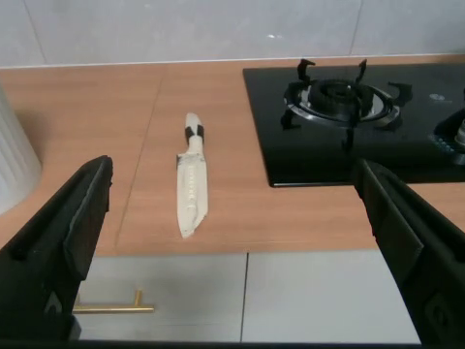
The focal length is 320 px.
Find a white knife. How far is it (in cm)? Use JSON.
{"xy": [191, 161], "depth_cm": 45.3}
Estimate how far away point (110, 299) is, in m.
0.510
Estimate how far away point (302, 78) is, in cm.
66.9
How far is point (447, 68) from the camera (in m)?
0.722
